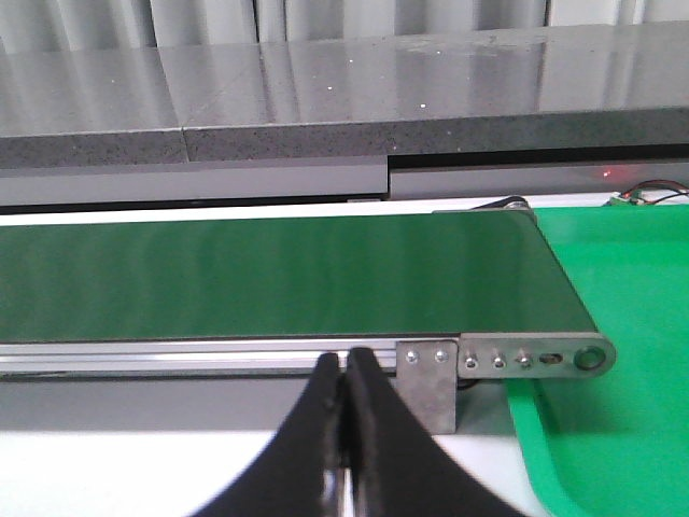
**Question:** Where's the green tray near x=604, y=441 relative to you, gripper frame, all three ways? Use cm.
**Answer:** Right 14.5 cm, down 13.8 cm, forward 14.8 cm.

